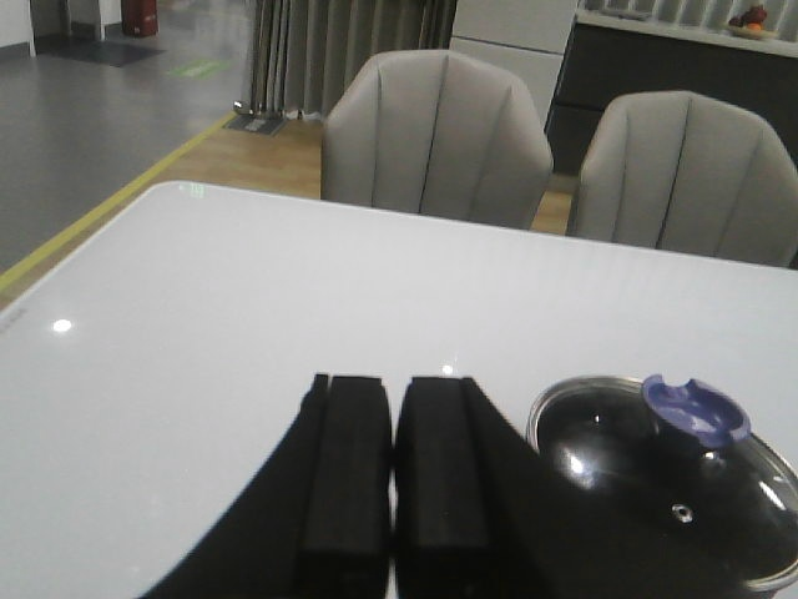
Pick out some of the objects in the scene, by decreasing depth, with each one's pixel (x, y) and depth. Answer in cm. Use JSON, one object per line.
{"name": "beige upholstered chair", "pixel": [445, 134], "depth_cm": 134.8}
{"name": "beige upholstered chair", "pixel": [681, 171], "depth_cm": 133.6}
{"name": "blue round object", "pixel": [702, 413], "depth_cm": 36.3}

